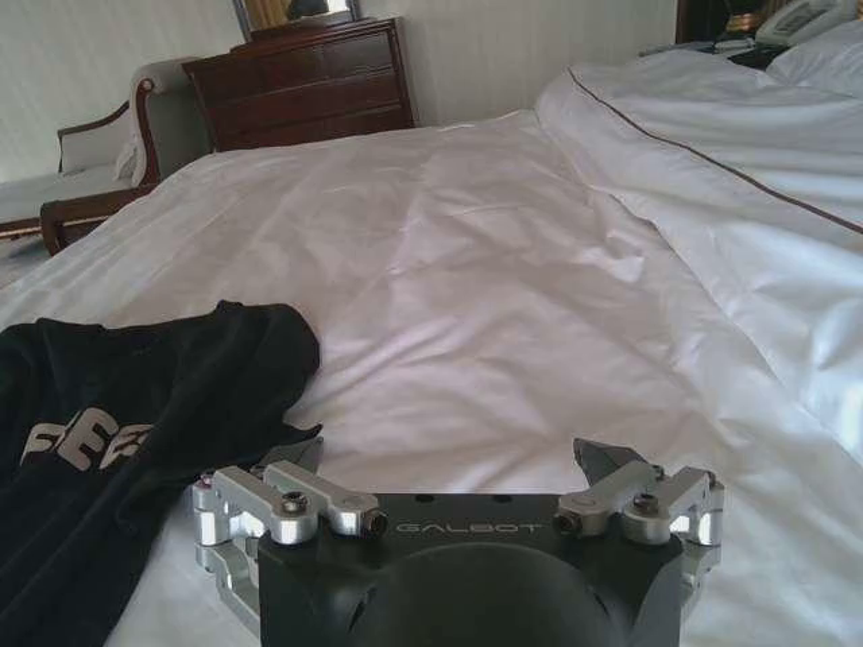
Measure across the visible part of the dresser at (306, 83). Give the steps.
Physical size ≈ 113.7 cm
Edge pixels: (198, 99), (403, 69)
Size in the image = sqrt((403 - 198)^2 + (99 - 69)^2) = 207 px
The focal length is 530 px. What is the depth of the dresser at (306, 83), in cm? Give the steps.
Distance from the camera = focal length * physical size / size in the image = 530 * 113.7 / 207 = 291.1 cm
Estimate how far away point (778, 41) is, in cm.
158.9
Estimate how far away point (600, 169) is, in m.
0.83
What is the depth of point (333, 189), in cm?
103.3
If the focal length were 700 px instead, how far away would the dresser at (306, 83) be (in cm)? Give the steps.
Distance from the camera = focal length * physical size / size in the image = 700 * 113.7 / 207 = 384.5 cm
